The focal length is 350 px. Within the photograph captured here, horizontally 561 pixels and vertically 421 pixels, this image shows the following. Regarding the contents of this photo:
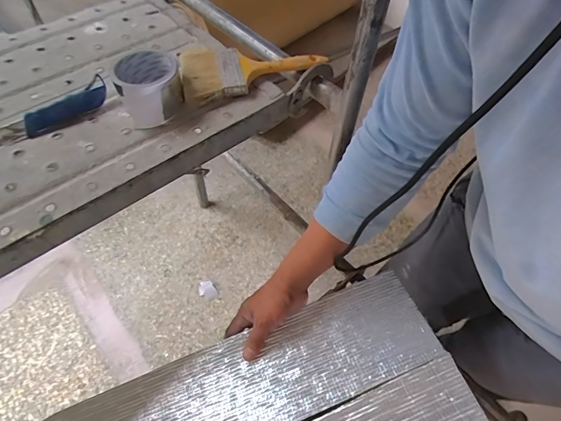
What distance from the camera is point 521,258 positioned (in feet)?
1.075

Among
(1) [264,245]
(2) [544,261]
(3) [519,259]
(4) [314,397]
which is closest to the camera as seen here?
(2) [544,261]

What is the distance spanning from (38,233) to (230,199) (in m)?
1.074

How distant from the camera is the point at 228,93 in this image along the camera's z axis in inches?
19.90

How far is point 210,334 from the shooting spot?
1.202m

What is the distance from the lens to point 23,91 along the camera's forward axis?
1.713ft

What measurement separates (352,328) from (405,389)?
0.103 metres

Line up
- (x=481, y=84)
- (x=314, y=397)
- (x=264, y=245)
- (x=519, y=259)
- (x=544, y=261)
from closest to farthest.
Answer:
(x=481, y=84)
(x=544, y=261)
(x=519, y=259)
(x=314, y=397)
(x=264, y=245)

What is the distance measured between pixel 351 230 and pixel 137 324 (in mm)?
1018

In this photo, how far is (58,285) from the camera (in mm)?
1260

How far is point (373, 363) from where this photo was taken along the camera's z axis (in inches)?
19.31

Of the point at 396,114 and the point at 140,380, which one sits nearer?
the point at 396,114

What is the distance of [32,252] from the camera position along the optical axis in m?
0.406

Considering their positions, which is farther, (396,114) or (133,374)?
(133,374)

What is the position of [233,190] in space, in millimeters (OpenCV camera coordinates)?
(-199, -82, 1490)

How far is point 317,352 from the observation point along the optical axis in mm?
509

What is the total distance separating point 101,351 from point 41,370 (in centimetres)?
18.2

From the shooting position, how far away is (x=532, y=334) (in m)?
0.440

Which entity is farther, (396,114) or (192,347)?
(192,347)

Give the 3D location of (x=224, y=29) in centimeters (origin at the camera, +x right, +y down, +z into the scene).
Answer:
(-10.2, -33.0, 64.8)

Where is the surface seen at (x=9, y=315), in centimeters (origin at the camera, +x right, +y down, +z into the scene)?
(-92.4, 35.6, 120.4)

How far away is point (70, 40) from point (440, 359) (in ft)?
2.458

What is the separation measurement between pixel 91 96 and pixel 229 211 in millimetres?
944
